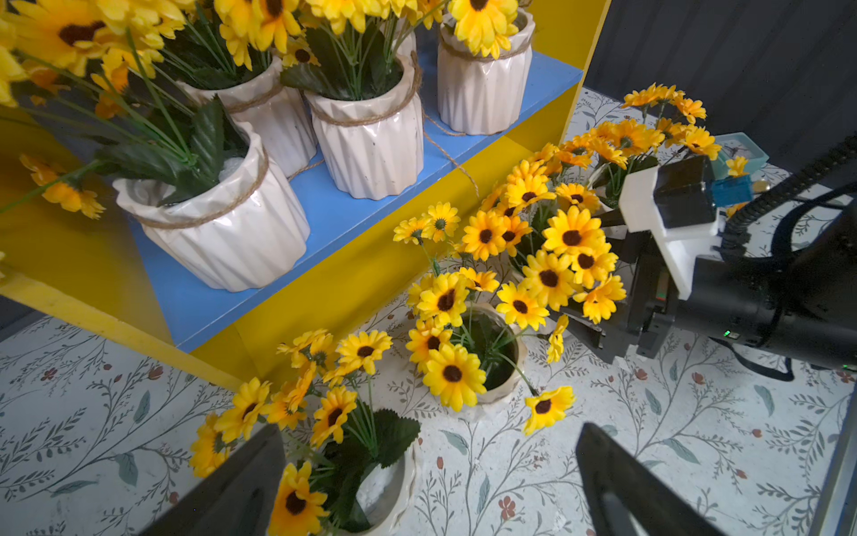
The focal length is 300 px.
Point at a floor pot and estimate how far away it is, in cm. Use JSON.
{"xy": [370, 132], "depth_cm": 22.0}
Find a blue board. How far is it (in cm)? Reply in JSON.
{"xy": [201, 309], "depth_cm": 21.8}
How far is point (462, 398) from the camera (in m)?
0.180
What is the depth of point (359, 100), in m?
0.218
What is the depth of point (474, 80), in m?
0.269
